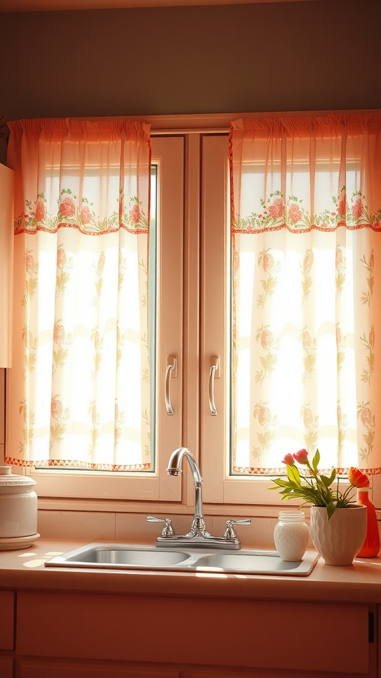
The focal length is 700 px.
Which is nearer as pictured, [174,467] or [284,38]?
[174,467]

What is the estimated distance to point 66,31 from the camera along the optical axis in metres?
2.56

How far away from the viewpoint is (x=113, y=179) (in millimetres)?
2439

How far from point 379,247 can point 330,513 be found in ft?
2.90

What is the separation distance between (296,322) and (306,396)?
251mm

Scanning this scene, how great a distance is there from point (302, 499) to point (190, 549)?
0.41 metres

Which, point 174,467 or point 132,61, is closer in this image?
point 174,467

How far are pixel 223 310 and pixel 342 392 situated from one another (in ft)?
1.61

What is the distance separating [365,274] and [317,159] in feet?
1.38

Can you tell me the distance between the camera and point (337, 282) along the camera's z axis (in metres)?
2.29

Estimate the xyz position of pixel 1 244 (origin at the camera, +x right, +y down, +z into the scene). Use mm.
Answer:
(-644, -321, 2395)

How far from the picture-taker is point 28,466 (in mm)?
2408

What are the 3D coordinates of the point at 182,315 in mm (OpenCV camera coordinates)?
(-29, -82, 2447)

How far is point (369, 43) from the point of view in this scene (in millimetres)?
2408

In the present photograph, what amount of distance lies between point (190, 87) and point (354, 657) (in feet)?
6.17

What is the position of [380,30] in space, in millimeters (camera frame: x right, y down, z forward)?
(648, -1053, 2402)

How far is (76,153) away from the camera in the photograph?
2.45 metres

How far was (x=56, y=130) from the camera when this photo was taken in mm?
2461

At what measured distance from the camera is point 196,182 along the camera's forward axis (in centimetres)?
246

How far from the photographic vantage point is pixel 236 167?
237 centimetres

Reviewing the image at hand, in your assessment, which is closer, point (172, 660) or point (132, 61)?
point (172, 660)
